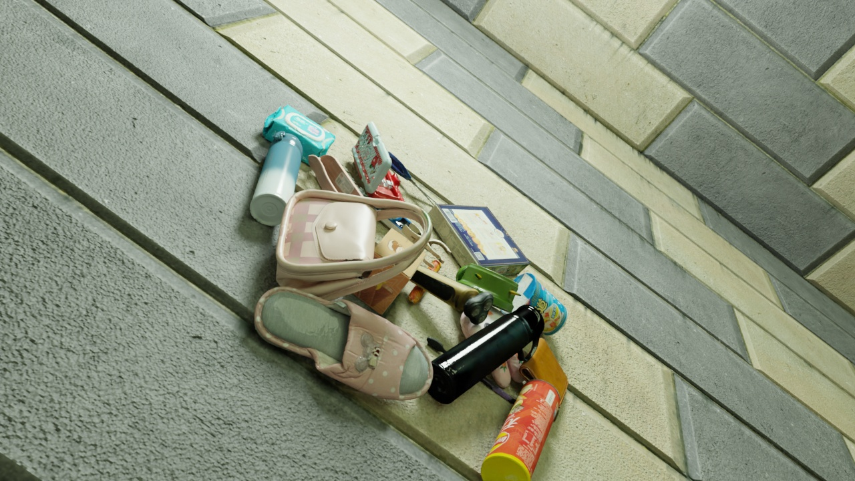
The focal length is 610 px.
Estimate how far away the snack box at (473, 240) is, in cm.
133.2
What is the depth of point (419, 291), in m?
1.121
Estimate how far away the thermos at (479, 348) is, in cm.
99.4
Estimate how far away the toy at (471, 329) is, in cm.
109.1
